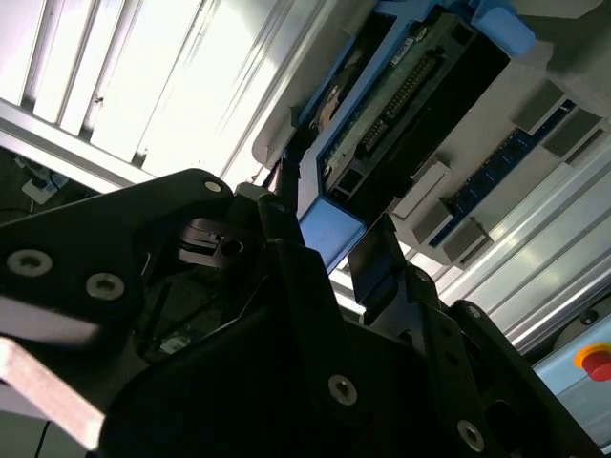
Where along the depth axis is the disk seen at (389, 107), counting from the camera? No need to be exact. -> I'd say 12 centimetres.
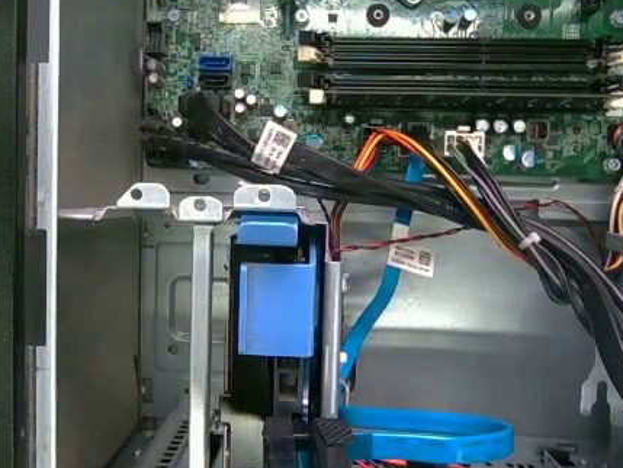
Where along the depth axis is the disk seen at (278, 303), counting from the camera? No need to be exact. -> I'd say 16 centimetres.
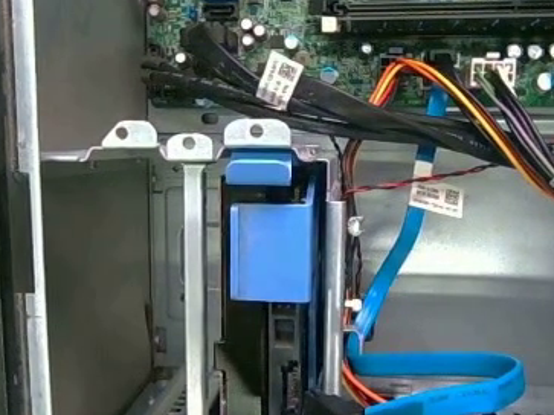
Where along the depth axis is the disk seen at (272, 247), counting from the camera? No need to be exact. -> I'd say 16 centimetres.
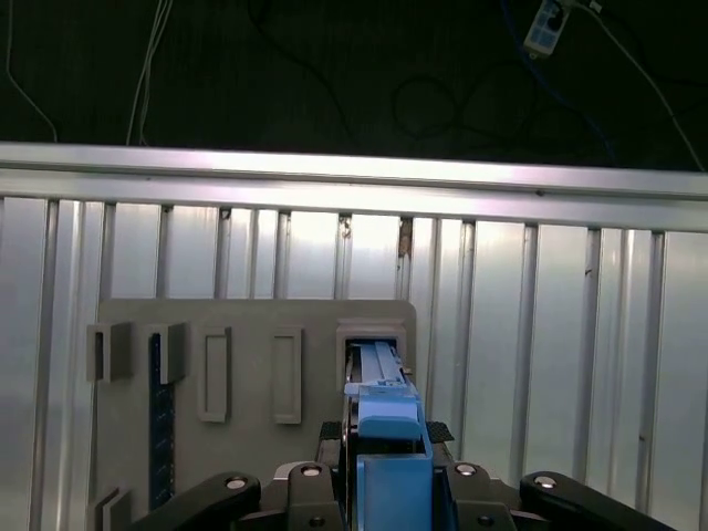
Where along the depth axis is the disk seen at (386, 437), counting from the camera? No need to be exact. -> I'd say 13 centimetres.
